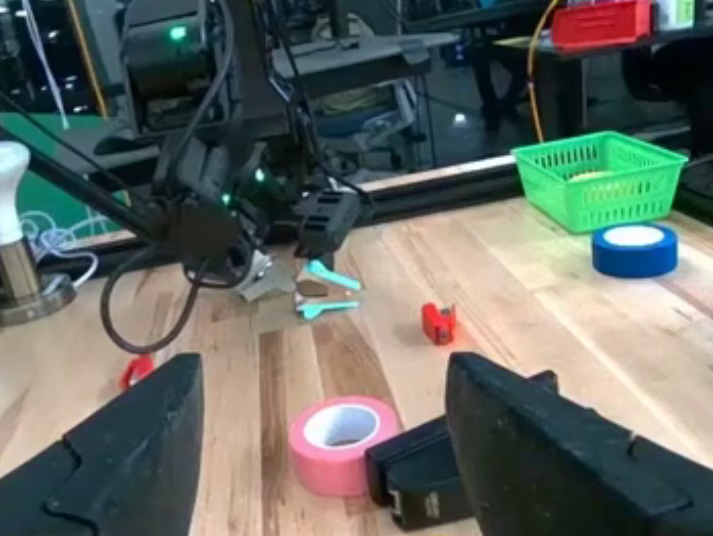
[request] Which of the spot at pixel (x=419, y=273) and the spot at pixel (x=652, y=35) is the camera farther from?
[reply] spot at pixel (x=652, y=35)
[request] Which of the spot at pixel (x=80, y=303) and the spot at pixel (x=301, y=238) is the camera farther from?
[reply] spot at pixel (x=80, y=303)
[request] Report the depth value at the spot at pixel (x=248, y=256). Measure in millimetres.
[reply] 515
[request] Estimate the camera's range to the spot at pixel (x=186, y=213). Measure in millimetres.
[reply] 458
[request] What's the camera's distance to the spot at pixel (x=203, y=152) (millimetres)?
[reply] 461
